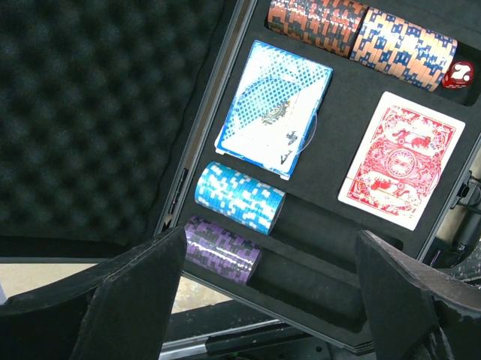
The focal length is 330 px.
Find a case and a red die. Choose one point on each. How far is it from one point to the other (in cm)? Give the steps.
Case: pixel (101, 79), depth ≈ 23.5 cm
Red die: pixel (460, 75), depth ≈ 24.8 cm
Gap in the image plane ≈ 26.9 cm
Depth gap = 24.8 − 23.5 = 1.3 cm
Distance = √(gap in the image plane² + depth gap²) = √(26.9² + 1.3²) = 26.9 cm
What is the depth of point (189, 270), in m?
0.29
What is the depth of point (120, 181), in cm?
27.0
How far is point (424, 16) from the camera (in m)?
0.24
